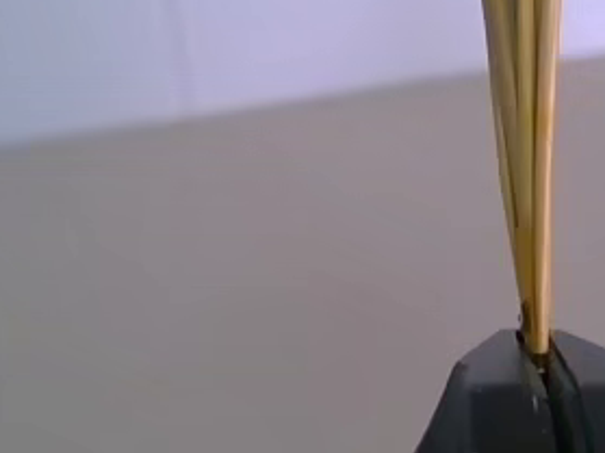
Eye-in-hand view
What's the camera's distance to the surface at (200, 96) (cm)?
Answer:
Its depth is about 65.7 cm.
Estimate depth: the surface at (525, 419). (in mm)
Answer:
About 70 mm.
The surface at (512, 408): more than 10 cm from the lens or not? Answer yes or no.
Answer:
No
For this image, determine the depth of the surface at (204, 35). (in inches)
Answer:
I'd say 24.9 in.
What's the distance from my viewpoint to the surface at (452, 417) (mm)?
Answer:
Maybe 73 mm.
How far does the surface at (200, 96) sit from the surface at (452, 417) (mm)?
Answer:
Roughly 601 mm in a straight line.
